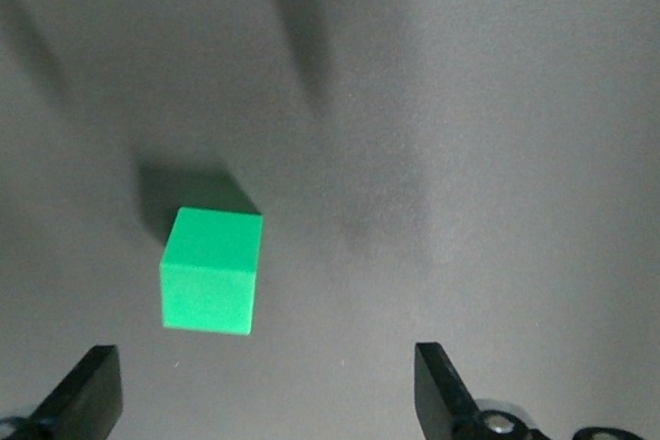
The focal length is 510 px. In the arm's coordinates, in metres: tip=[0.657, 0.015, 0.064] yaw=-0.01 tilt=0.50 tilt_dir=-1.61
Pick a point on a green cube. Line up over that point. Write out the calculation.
Green cube: at (211, 255)
Where the gripper would land: (278, 243)
Offset right in the picture ≈ -0.024 m
Offset up in the picture ≈ 0.015 m (as if seen from straight overhead; perspective puts the point's pixel below the landing spot)
Picture right, in the arm's axes = (cos(yaw), sin(yaw)) = (cos(-0.01), sin(-0.01)) = (1.000, -0.010)
Picture up, in the arm's axes = (-sin(yaw), cos(yaw)) = (0.010, 1.000)
Move = offset right · picture right + offset up · picture up = -0.024 · (1.000, -0.010) + 0.015 · (0.010, 1.000) = (-0.024, 0.015) m
Goal = tip + move = (0.657, 0.015) + (-0.024, 0.015) = (0.633, 0.030) m
Distance to move = √((-0.024)² + 0.015²) = 0.028 m
Lined up before moving (within 0.02 m)? 0.028 ≥ 0.02, so no
